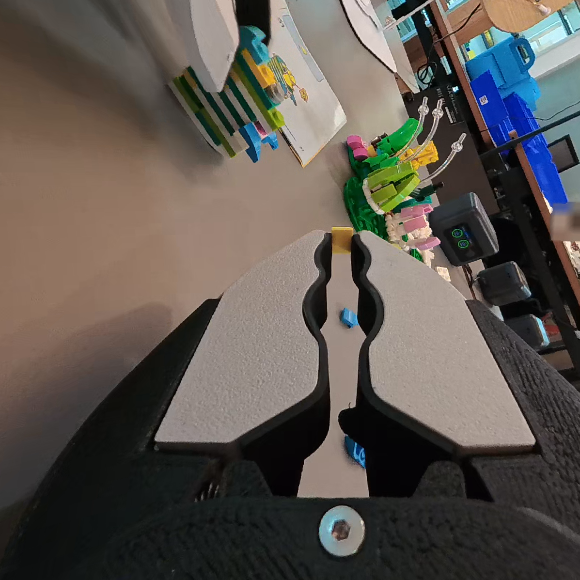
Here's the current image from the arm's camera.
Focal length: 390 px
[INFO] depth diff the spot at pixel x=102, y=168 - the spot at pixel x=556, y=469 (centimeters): 8.2
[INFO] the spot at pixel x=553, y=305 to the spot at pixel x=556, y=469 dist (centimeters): 178.0
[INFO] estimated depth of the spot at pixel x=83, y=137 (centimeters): 13.7
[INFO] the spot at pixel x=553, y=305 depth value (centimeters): 148.6
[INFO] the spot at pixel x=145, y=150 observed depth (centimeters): 15.5
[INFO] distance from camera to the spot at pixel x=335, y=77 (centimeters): 35.2
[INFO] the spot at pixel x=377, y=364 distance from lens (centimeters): 7.8
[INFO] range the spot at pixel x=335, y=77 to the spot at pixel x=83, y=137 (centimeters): 28.6
